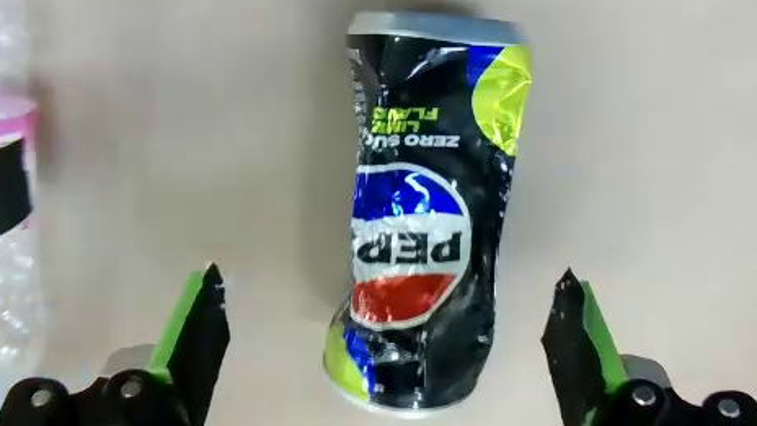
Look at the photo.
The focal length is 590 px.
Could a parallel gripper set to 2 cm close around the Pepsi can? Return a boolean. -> false
